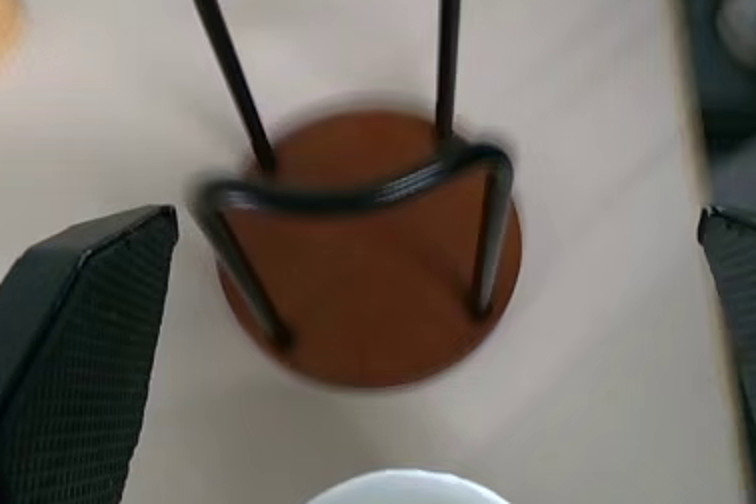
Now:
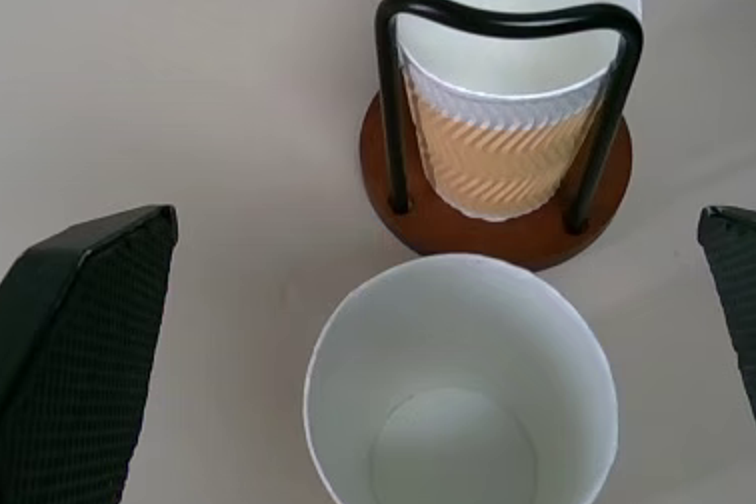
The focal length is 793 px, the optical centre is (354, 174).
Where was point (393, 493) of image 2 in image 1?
out of view
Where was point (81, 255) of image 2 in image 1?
on the gripper
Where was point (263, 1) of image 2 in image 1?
[63, 118]
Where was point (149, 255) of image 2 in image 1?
on the gripper
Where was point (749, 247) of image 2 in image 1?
on the gripper
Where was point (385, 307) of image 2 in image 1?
out of view
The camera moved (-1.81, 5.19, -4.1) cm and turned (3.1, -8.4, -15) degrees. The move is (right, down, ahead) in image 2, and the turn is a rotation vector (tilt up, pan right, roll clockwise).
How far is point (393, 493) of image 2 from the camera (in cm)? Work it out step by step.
Same point in image 1: out of view, so can't triangulate
Depth by eye ≈ 24.7 cm
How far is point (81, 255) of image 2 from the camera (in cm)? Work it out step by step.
Same point in image 1: it moves with the camera, so can't triangulate
Depth by eye ≈ 7.8 cm
